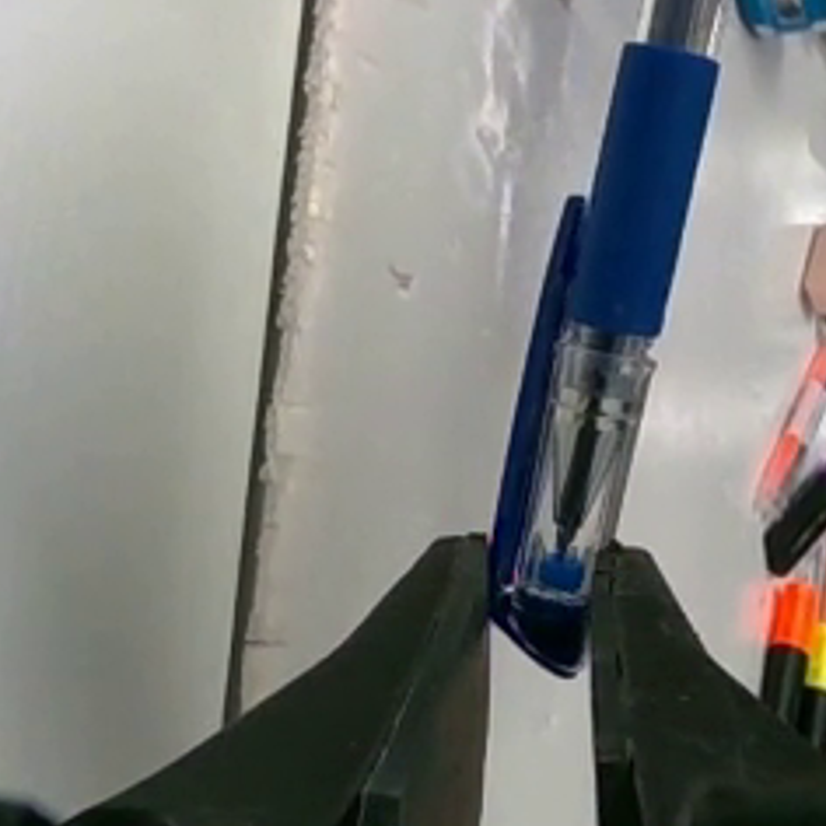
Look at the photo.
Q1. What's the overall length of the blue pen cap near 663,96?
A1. roughly 2.9 cm

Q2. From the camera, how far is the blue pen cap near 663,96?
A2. roughly 13.6 cm

